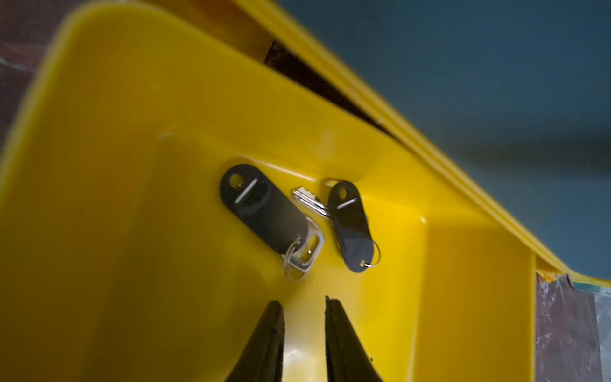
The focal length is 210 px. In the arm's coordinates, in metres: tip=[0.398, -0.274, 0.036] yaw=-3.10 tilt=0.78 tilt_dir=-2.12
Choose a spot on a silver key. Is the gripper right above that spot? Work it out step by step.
Silver key: at (304, 196)
Where the gripper would land: (288, 299)
Offset right in the picture: about 0.008 m
Offset up in the picture: about 0.050 m
Picture right, in the arm's axes = (cos(yaw), sin(yaw)) = (cos(-3.10), sin(-3.10)) = (-0.999, -0.042)
Picture up, in the arm's axes = (-sin(yaw), cos(yaw)) = (0.042, -0.999)
Move = offset right * picture right + offset up * picture up = 0.008 * (-0.999, -0.042) + 0.050 * (0.042, -0.999) = (-0.006, -0.050) m
Goal = tip + move = (0.398, -0.274) + (-0.006, -0.050) = (0.392, -0.324) m
Distance to move = sqrt((-0.006)^2 + (-0.050)^2) = 0.050 m
Lined up (within 0.02 m)? 0.050 >= 0.02, so no
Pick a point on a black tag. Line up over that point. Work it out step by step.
Black tag: at (251, 196)
Where the gripper would land: (288, 299)
Offset right in the picture: about -0.022 m
Offset up in the picture: about 0.048 m
Picture right, in the arm's axes = (cos(yaw), sin(yaw)) = (cos(-3.10), sin(-3.10)) = (-0.999, -0.042)
Picture up, in the arm's axes = (-sin(yaw), cos(yaw)) = (0.042, -0.999)
Move = offset right * picture right + offset up * picture up = -0.022 * (-0.999, -0.042) + 0.048 * (0.042, -0.999) = (0.024, -0.047) m
Goal = tip + move = (0.398, -0.274) + (0.024, -0.047) = (0.422, -0.321) m
Distance to move = sqrt(0.024^2 + (-0.047)^2) = 0.053 m
Already lined up (within 0.02 m)? 0.053 >= 0.02, so no
